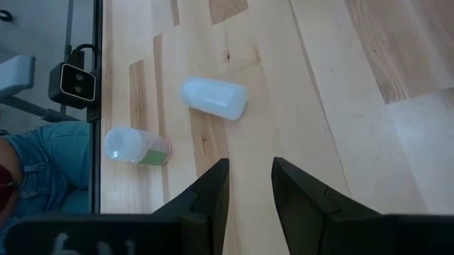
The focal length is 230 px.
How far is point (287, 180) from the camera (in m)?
0.08
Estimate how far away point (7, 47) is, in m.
2.45
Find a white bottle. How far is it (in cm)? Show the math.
Location: (216, 96)
Edge pixels: (181, 89), (245, 104)
Span in the image = sqrt((245 - 181)**2 + (104 - 89)**2) = 66 px
Actual span ~ 6.5 cm
Depth = focal length * actual span / span in the image = 230 * 6.5 / 66 = 22.7 cm
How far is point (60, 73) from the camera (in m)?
0.28
